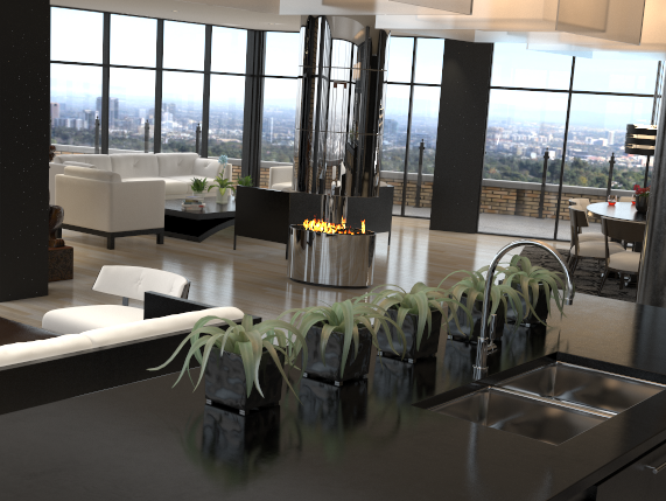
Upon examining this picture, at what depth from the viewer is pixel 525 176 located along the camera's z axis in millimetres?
14439

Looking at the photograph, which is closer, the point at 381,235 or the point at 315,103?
the point at 315,103

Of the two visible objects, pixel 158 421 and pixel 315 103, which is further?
pixel 315 103

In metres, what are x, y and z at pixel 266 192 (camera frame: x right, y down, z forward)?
(-0.74, -0.65, 11.54)

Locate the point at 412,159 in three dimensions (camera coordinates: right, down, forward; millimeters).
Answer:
(1222, -1399, 16034)

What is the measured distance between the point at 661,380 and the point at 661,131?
2339 millimetres

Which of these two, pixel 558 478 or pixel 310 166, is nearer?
pixel 558 478

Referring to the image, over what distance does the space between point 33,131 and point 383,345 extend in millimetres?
6025

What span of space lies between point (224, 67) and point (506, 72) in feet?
14.4

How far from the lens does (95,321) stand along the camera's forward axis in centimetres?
612

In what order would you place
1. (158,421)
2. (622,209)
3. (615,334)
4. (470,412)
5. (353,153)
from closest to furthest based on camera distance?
(158,421) → (470,412) → (615,334) → (353,153) → (622,209)

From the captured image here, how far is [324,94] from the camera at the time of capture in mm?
9719

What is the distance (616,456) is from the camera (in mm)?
2409

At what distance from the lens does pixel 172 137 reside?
15.3m

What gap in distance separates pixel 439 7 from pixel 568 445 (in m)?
1.07

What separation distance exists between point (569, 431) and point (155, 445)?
124 cm

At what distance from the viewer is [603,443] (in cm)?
250

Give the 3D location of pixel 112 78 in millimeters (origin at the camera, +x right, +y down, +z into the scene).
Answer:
(-3043, -2360, 14262)

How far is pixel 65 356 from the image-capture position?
163 inches

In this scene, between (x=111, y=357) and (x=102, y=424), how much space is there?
1984 mm

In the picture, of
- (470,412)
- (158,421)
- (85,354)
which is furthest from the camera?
(85,354)

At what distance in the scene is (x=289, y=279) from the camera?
10.3 m

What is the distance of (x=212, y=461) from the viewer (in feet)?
7.22
